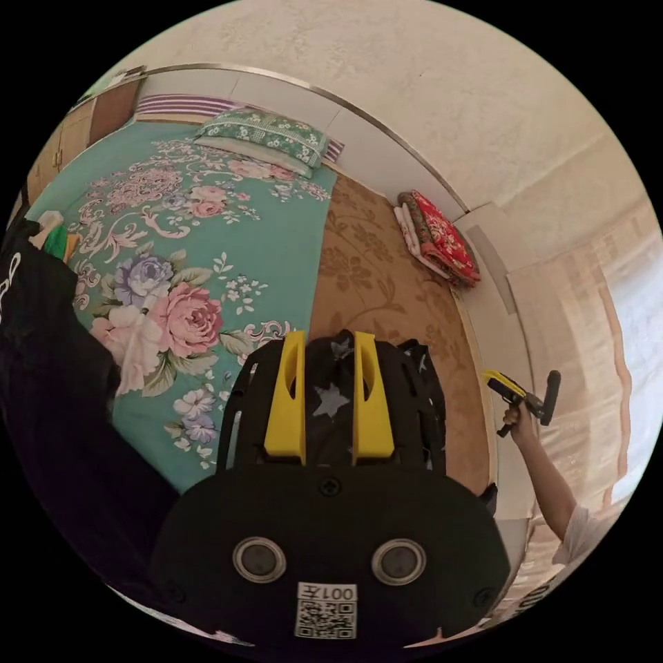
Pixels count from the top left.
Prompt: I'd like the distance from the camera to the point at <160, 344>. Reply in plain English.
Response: I'd say 23 cm.

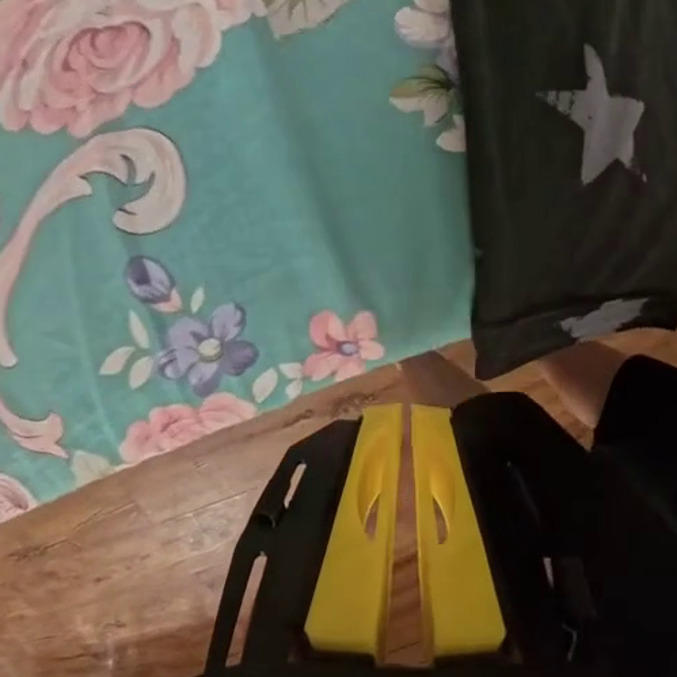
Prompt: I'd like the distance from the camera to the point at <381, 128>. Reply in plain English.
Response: I'd say 19 cm.

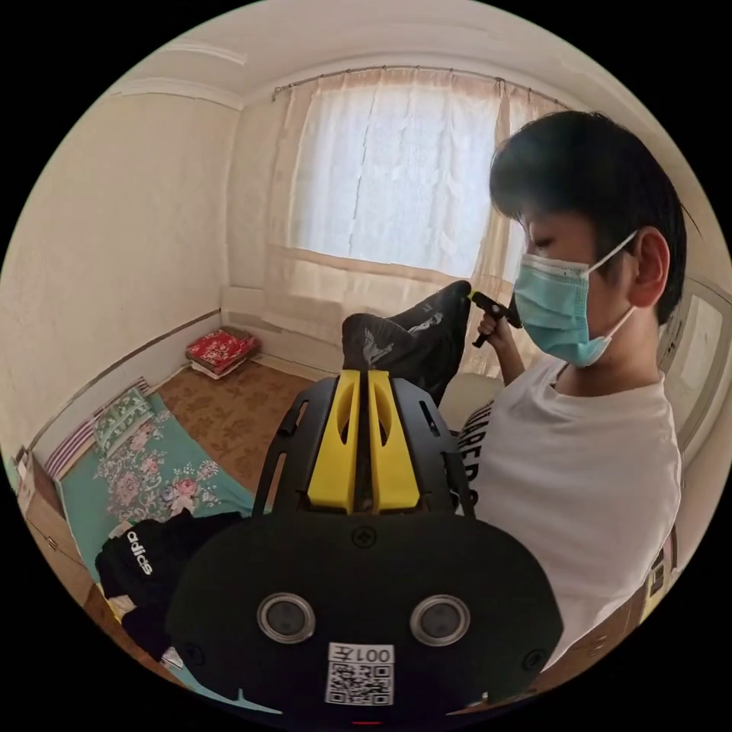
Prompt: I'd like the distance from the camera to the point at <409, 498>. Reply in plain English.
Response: I'd say 6 cm.

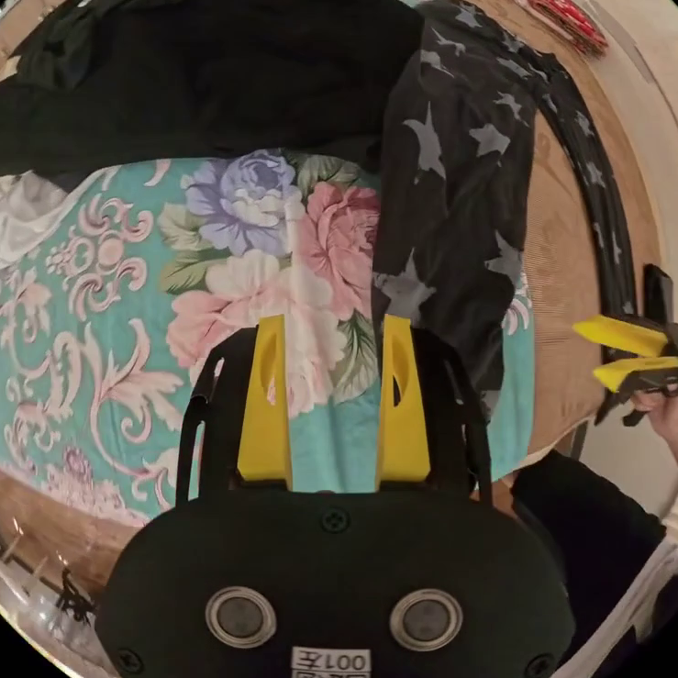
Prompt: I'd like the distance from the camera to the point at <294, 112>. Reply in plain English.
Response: I'd say 19 cm.

